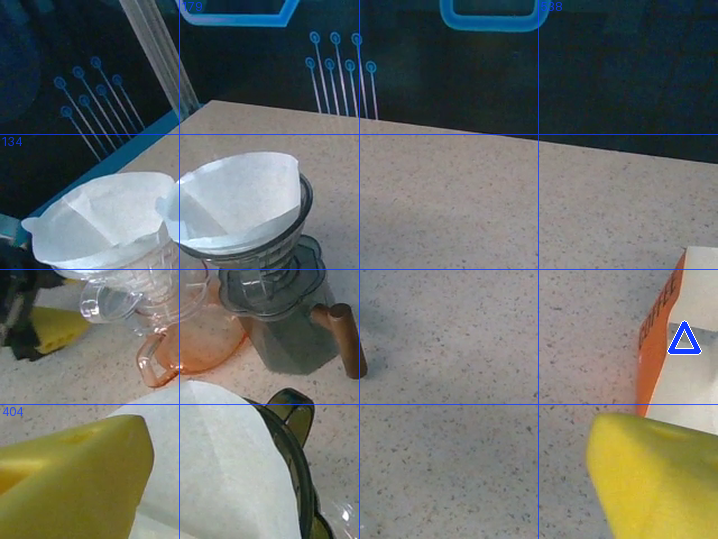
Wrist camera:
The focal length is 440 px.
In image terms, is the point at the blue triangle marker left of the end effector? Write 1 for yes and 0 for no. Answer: 0
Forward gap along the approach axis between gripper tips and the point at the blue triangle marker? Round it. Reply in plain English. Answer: 25 cm ahead.
